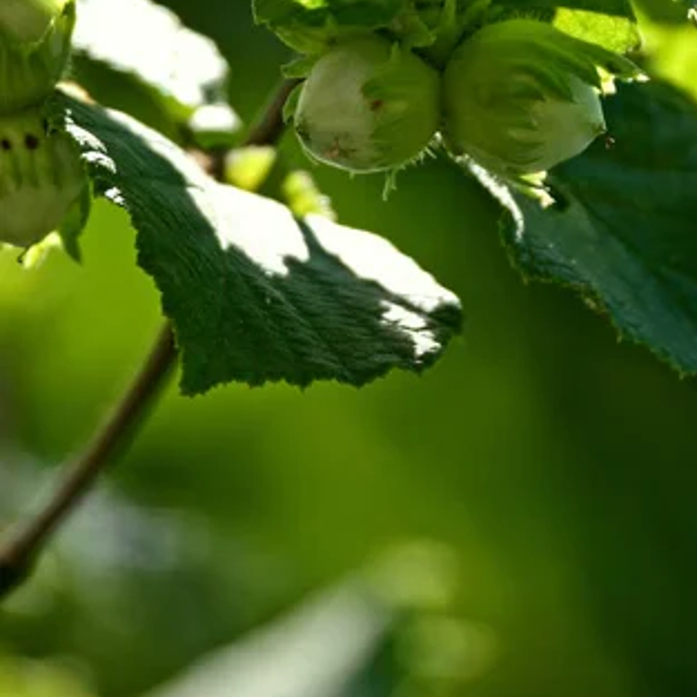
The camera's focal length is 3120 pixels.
Could a parallel gripper set to 3 cm close around the unripe nut at (519, 99)? True or false? -> True.
From this vantage point, how far off is the unripe nut at (519, 99)? Report lengths in cm. A rough figure will do. -> Roughly 36 cm.
